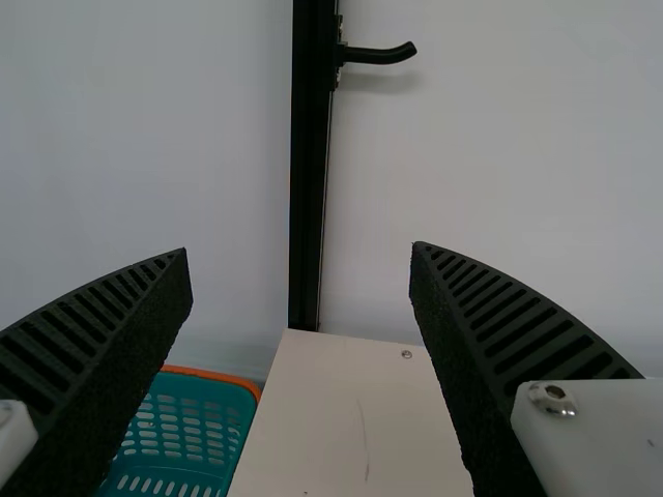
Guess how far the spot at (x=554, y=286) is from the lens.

About 55.3 centimeters

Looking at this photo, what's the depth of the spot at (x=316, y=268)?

About 52.4 centimeters

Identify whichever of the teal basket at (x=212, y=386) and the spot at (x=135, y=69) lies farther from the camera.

The teal basket at (x=212, y=386)

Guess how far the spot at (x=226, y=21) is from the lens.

About 42.4 centimeters

